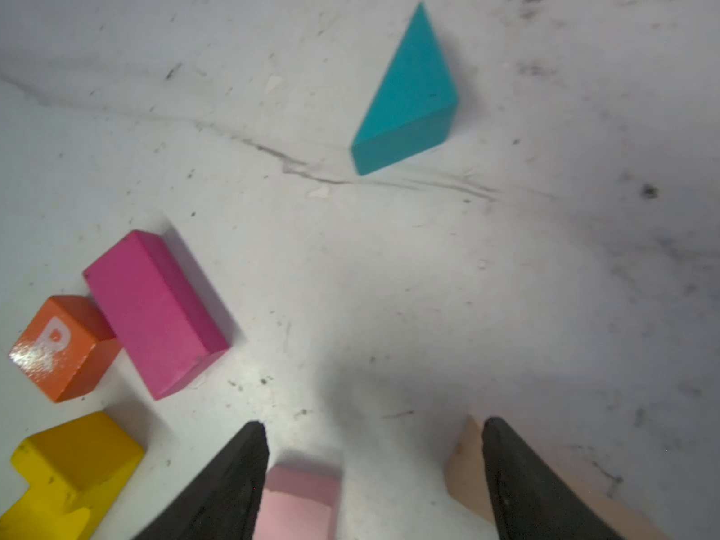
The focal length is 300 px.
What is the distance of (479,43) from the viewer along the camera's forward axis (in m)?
0.13

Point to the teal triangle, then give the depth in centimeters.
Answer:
[406, 93], 10.4 centimeters

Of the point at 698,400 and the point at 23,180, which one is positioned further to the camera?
the point at 23,180

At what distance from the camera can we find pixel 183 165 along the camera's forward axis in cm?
14.6

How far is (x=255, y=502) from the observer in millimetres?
90

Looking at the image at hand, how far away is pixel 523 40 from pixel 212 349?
0.18 metres

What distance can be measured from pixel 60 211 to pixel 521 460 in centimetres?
21.2

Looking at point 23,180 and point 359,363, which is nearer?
point 359,363

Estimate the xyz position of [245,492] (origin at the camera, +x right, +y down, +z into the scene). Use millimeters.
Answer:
(-31, 56, 85)

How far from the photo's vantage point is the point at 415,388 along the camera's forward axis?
0.409ft

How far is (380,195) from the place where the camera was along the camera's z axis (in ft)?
0.43

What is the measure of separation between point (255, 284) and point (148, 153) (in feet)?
0.27

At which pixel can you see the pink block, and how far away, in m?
[299,500], 0.112 m

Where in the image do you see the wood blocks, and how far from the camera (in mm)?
[154,313], 124 mm

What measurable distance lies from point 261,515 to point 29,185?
0.596 feet

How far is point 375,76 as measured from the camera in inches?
5.40

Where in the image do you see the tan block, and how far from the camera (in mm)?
(462, 467), 108 mm

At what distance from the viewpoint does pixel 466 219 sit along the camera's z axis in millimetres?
127

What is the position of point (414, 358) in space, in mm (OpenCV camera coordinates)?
(23, 34, 126)

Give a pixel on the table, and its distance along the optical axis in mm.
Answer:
(551,280), 121 mm

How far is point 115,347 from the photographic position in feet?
0.45
